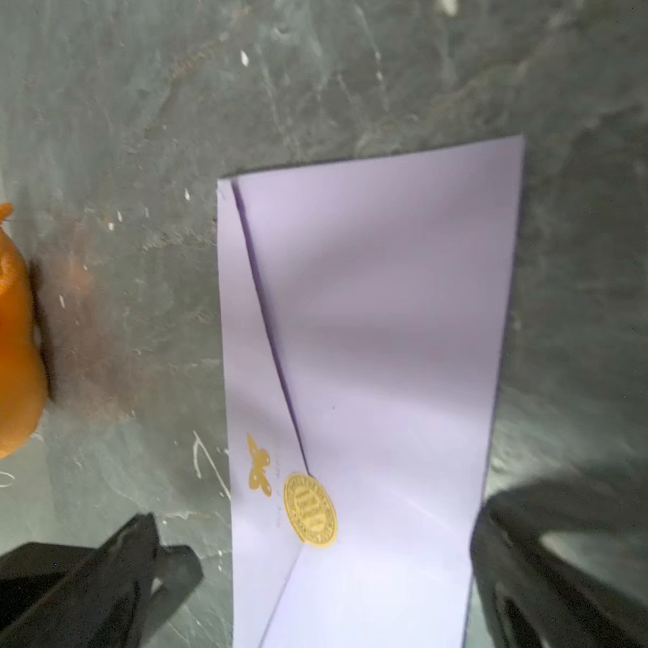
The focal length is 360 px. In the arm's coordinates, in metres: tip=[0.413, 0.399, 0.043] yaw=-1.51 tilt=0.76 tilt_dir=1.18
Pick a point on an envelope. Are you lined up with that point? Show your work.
Envelope: pixel (365, 250)
Going straight down, the gripper lands at: (376, 486)
Error right in the image ≈ -0.004 m
Error up in the image ≈ 0.068 m
Image right, in the arm's axes = (cos(yaw), sin(yaw)) = (cos(-1.51), sin(-1.51)) = (0.061, -0.998)
Image up, in the arm's axes = (-sin(yaw), cos(yaw)) = (0.998, 0.061)
Move = error right * image right + error up * image up = -0.004 * (0.061, -0.998) + 0.068 * (0.998, 0.061) = (0.068, 0.008) m
New position = tip + move = (0.413, 0.399) + (0.068, 0.008) = (0.481, 0.407) m
Distance to move = sqrt(0.068^2 + 0.008^2) = 0.068 m
Lined up (within 0.02 m)? 0.068 >= 0.02, so no
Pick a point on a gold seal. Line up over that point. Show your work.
Gold seal: pixel (308, 505)
Going straight down, the gripper lands at: (376, 486)
Error right in the image ≈ -0.030 m
Error up in the image ≈ -0.019 m
Image right, in the arm's axes = (cos(yaw), sin(yaw)) = (cos(-1.51), sin(-1.51)) = (0.061, -0.998)
Image up, in the arm's axes = (-sin(yaw), cos(yaw)) = (0.998, 0.061)
Move = error right * image right + error up * image up = -0.030 * (0.061, -0.998) + (-0.019) * (0.998, 0.061) = (-0.021, 0.029) m
New position = tip + move = (0.413, 0.399) + (-0.021, 0.029) = (0.392, 0.428) m
Distance to move = sqrt((-0.021)^2 + 0.029^2) = 0.036 m
Already lined up (within 0.02 m)? 0.036 >= 0.02, so no
